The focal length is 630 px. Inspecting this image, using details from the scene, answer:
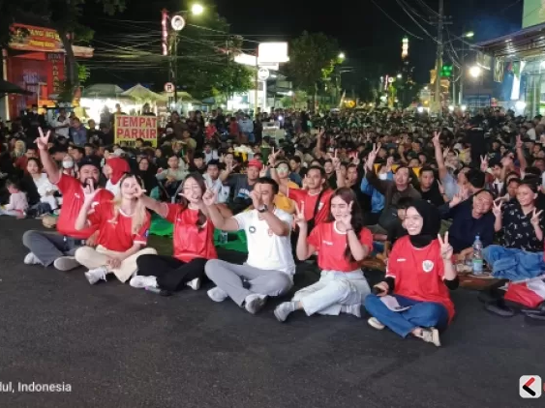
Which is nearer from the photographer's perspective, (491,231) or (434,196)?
(491,231)

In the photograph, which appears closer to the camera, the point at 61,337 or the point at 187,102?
the point at 61,337

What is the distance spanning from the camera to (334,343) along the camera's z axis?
201 inches

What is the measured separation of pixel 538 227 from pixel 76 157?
8.24m

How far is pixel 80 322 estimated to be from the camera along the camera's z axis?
18.4 ft

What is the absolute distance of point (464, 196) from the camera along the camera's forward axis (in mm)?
7985

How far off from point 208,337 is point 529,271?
144 inches

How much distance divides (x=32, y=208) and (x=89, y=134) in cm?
681

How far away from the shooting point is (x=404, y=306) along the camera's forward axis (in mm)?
5232

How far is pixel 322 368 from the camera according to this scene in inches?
182

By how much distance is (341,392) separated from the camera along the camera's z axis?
423 cm

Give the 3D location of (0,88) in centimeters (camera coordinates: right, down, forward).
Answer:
(-931, -397, 2201)

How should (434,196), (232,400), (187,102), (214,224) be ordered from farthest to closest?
(187,102)
(434,196)
(214,224)
(232,400)

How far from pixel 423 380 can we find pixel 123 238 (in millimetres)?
3833

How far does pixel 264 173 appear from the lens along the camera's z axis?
9.34 meters

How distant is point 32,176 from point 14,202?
22.9 inches

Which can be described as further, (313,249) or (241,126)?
(241,126)

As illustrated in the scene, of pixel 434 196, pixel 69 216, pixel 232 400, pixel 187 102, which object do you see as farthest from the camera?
pixel 187 102

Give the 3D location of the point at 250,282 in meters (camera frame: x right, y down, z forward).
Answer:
(-0.21, 0.77, 6.10)

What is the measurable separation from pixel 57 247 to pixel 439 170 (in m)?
5.74

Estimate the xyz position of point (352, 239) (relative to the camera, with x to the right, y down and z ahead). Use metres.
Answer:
(0.70, 0.31, 5.41)

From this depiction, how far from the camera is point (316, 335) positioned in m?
5.28

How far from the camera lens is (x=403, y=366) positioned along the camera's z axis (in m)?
4.61
